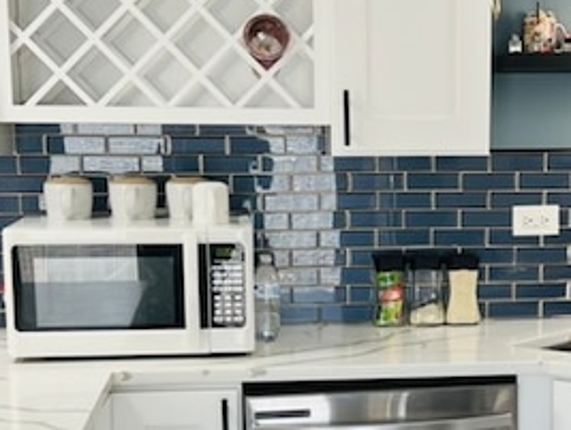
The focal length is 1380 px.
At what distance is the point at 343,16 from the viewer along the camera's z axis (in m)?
3.27

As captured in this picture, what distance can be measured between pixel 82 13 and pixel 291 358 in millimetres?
1023

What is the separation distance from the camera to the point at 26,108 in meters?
3.32

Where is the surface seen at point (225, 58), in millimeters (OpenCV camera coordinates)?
(-144, -381, 3463)

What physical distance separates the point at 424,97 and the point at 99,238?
83cm

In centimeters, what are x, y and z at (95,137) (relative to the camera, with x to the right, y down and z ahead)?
(-48, -19, 361)

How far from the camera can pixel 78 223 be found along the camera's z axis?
3.30 metres

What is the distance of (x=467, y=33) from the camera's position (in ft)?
10.8

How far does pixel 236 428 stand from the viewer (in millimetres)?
3017

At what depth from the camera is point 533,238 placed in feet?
11.9

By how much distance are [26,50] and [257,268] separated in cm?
76

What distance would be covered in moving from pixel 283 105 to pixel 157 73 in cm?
32

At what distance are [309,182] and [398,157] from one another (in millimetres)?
244

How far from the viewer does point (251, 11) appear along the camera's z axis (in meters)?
3.47

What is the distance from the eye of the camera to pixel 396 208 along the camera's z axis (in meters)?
3.64

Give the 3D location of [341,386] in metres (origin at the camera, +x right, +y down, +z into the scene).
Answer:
(0.12, 0.38, 3.04)

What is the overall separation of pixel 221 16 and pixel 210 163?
39cm

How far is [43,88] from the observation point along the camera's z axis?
3336 mm
